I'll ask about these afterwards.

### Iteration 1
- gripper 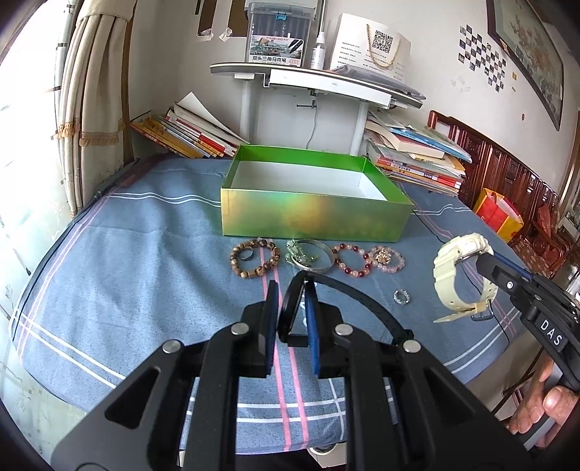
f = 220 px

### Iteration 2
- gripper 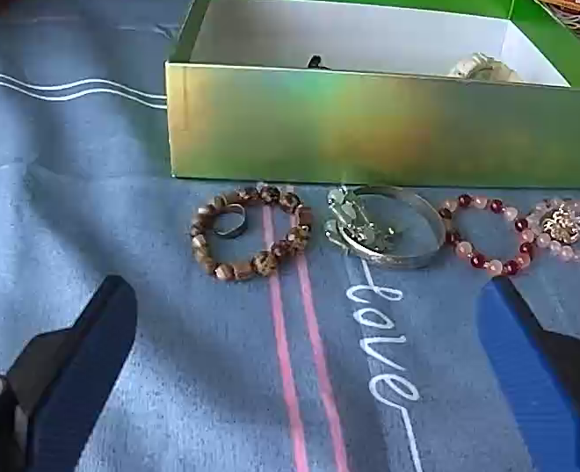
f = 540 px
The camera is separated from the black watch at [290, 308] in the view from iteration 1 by 10.0 centimeters.

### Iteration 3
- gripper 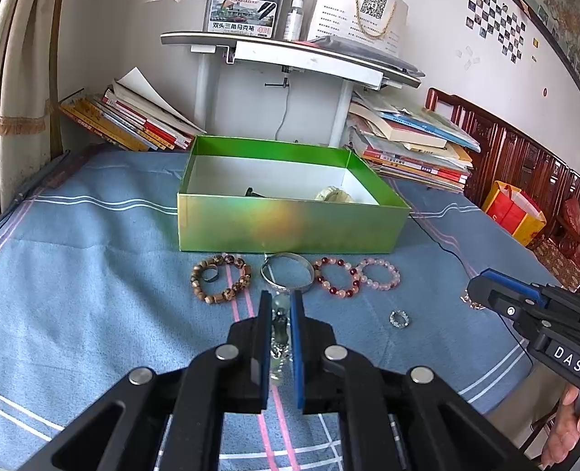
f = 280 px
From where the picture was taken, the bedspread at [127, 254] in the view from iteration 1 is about 24.3 centimeters away.
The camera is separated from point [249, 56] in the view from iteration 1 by 39.4 centimeters.

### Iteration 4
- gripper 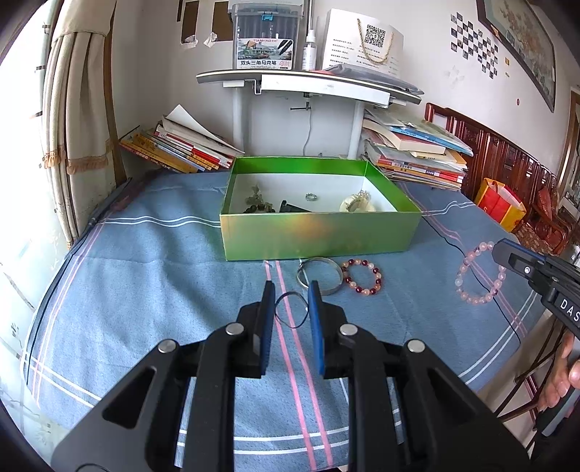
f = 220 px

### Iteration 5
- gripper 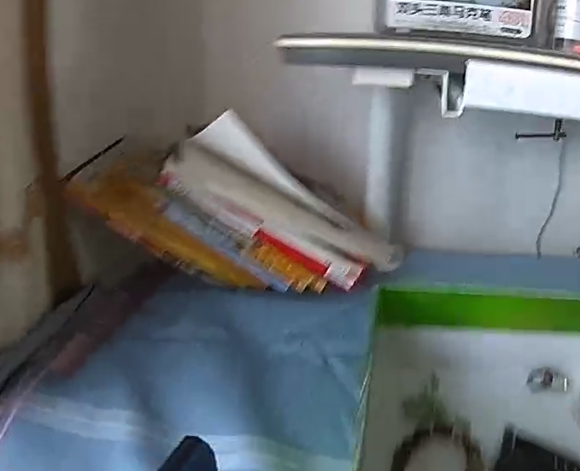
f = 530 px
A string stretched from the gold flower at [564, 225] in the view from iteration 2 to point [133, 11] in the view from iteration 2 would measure 42.2 centimeters.
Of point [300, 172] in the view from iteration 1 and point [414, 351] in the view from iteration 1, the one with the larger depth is point [300, 172] in the view from iteration 1.

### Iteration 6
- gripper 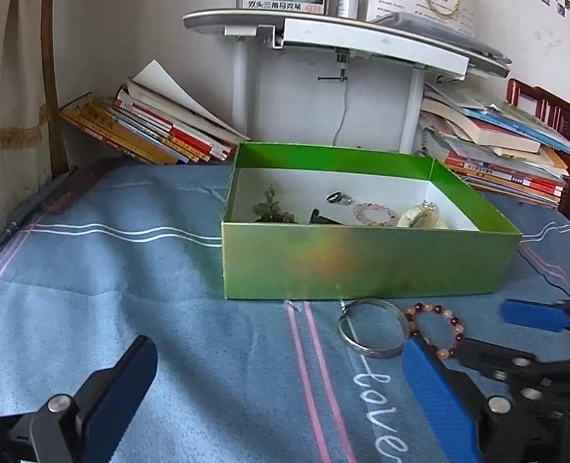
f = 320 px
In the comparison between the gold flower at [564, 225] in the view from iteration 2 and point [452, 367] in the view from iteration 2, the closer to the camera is point [452, 367] in the view from iteration 2.
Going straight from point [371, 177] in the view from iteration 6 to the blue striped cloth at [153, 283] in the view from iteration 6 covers 30.9 centimeters.
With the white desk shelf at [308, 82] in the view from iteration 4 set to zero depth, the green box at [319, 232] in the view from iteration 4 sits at -4.4 centimeters.
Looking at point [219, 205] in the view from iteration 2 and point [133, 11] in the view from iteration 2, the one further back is point [133, 11] in the view from iteration 2.
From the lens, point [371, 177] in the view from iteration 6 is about 42.6 centimeters away.
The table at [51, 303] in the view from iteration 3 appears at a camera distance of 19.3 centimeters.
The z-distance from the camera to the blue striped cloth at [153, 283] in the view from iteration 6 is 26.5 centimeters.
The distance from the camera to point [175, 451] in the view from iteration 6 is 14.4 centimeters.
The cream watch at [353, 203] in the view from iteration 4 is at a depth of 36.7 centimeters.
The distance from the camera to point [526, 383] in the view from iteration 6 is 10.4 centimeters.
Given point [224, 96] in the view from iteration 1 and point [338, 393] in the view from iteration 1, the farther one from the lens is point [224, 96] in the view from iteration 1.
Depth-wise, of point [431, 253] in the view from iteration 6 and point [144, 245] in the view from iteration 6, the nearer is point [431, 253] in the view from iteration 6.
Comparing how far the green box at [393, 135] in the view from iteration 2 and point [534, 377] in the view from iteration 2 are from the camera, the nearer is point [534, 377] in the view from iteration 2.
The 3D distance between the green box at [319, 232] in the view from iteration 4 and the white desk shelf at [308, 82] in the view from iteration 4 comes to 25.9 centimeters.
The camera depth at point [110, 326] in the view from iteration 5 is 46.6 centimeters.
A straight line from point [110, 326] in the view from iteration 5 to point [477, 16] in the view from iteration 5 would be 41.9 centimeters long.
